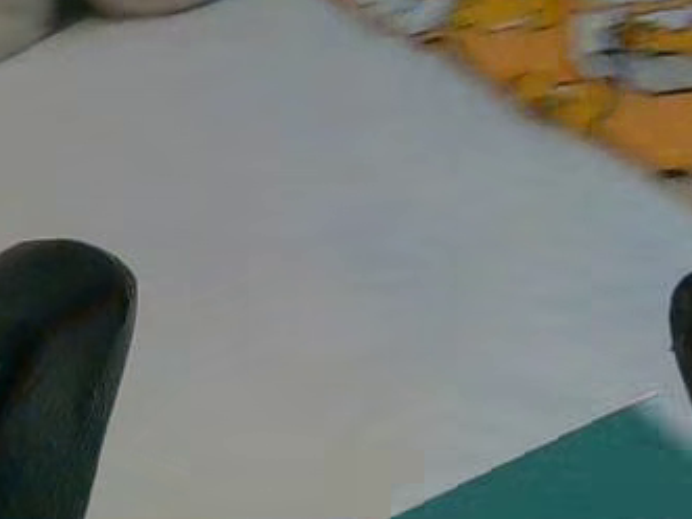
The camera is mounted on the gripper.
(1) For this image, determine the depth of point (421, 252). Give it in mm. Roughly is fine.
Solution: 516 mm
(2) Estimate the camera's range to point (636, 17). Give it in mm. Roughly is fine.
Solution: 744 mm
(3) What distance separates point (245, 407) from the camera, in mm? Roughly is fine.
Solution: 419 mm
